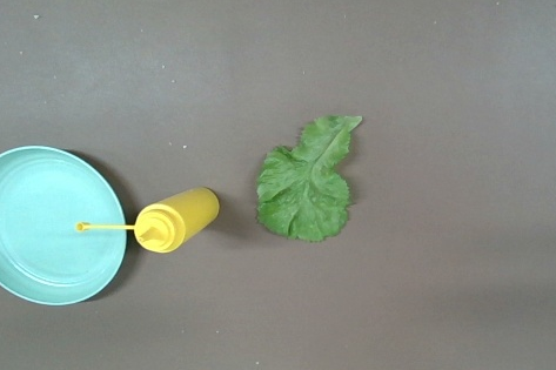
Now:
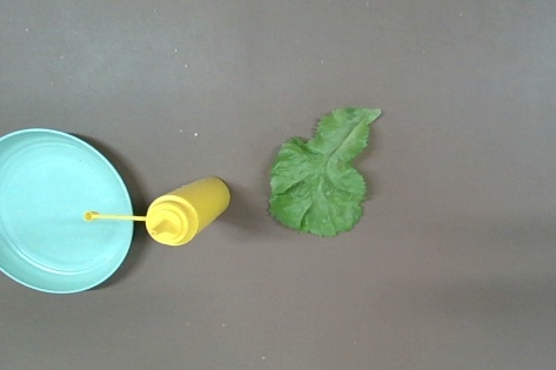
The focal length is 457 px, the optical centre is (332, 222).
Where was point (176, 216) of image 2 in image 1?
[164, 224]
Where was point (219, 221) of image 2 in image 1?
[209, 229]
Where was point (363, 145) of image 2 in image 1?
[346, 151]
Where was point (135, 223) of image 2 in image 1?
[127, 234]
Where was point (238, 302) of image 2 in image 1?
[230, 308]
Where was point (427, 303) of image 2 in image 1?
[415, 304]
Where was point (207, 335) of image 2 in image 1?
[201, 342]
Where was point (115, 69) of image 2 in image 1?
[106, 87]
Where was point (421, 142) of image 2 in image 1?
[402, 147]
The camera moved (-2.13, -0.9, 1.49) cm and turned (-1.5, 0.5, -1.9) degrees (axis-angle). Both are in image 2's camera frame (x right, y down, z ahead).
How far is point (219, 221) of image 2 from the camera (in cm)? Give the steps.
Same point in image 1: (209, 229)
Lens distortion: small
With the camera's turn undone = (209, 229) rotated by (1.5, -0.5, 1.9) degrees = (205, 213)
Parallax in x = 205 - 219 = -14 px
Pixels from centre = 205 - 332 = -127 px
Depth = (focal length · move right - pixels from centre · move ahead) / parallax = (457 · (-2.13) - (-127) · 1.49) / (-14) = (-973.41 - (-189.23)) / (-14) = -784.18 / (-14) = 56.0 cm
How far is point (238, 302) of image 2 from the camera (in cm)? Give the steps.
Same point in image 1: (230, 308)
Lens distortion: small
With the camera's turn undone = (230, 308) rotated by (1.5, -0.5, 1.9) degrees = (224, 292)
Parallax in x = 224 - 238 = -14 px
Pixels from centre = 224 - 332 = -108 px
Depth = (focal length · move right - pixels from centre · move ahead) / parallax = (457 · (-2.13) - (-108) · 1.49) / (-14) = (-973.41 - (-160.92)) / (-14) = -812.49 / (-14) = 58.0 cm
